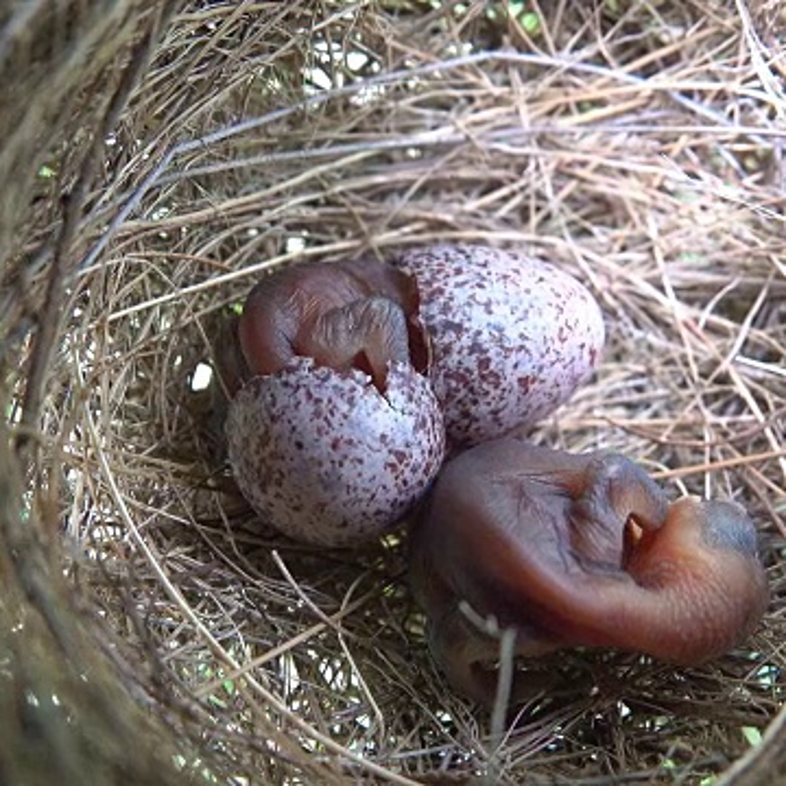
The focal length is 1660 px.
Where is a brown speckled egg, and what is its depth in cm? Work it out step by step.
Pixel: (335, 450)
Edges: (230, 453), (442, 446)
Size in the image = sqrt((442 - 230)^2 + (453 - 446)^2) = 212 px
True size ≈ 1.6 cm
Depth = focal length * true size / size in the image = 1660 * 1.6 / 212 = 12.5 cm
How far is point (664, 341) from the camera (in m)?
0.150
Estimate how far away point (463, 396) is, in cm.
13.2
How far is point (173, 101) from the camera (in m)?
0.129
